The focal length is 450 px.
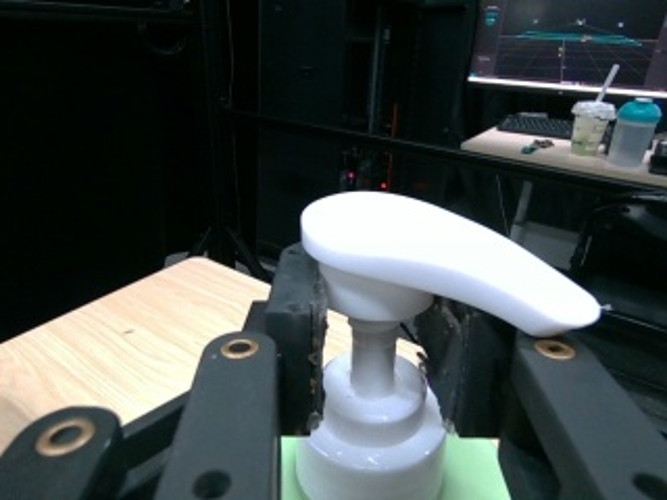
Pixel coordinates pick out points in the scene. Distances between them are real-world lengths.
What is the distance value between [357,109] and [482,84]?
2.629 ft

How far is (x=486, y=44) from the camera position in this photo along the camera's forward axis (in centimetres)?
151.4

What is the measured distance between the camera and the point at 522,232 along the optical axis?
68.05 inches

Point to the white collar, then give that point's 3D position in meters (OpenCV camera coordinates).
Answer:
[372, 438], at (0.008, 0.040, 0.095)

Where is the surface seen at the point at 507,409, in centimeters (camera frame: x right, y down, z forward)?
(3.0, 2.7, 7.7)

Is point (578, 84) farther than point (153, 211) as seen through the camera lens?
No

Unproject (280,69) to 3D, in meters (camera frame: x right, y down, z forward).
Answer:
(-0.195, -0.662, 1.658)

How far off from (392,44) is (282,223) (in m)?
0.977

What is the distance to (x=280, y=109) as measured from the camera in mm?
1711

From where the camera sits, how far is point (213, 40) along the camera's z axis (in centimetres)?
148.4

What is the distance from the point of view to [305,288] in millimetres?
84

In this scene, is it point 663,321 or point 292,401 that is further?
point 663,321

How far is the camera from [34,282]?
1396mm

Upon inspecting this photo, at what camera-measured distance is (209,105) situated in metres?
1.561

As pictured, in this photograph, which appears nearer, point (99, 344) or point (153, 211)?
point (99, 344)

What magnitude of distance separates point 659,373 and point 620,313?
0.601 metres

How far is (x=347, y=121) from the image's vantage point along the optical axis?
2.271 metres

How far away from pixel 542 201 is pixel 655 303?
2.424ft
